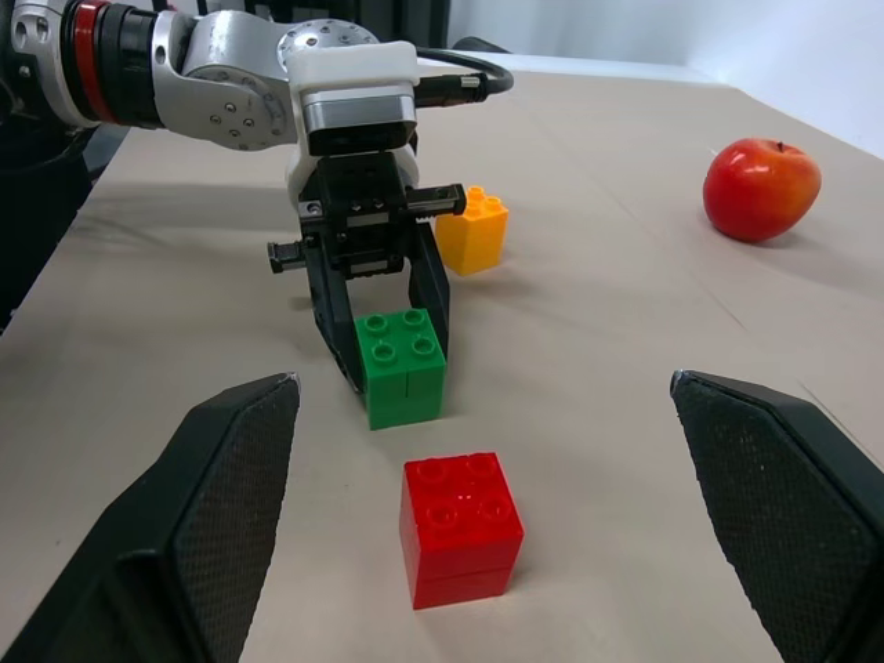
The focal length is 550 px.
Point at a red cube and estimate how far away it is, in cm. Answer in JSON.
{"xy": [462, 532], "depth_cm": 16.6}
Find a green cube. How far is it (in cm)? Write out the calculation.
Pixel: (404, 359)
Endpoints: (396, 312), (411, 423)
Apparent size = √((411 − 396)² + (423 − 312)²) = 112 px
Actual size ≈ 4.9 cm
Distance from the camera = focal length × actual size / apparent size = 550 × 4.9 / 112 = 24.1 cm
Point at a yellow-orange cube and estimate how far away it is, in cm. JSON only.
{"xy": [471, 238], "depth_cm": 32.2}
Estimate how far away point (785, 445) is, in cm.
7.1
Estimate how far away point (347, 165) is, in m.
0.249
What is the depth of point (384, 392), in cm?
22.5
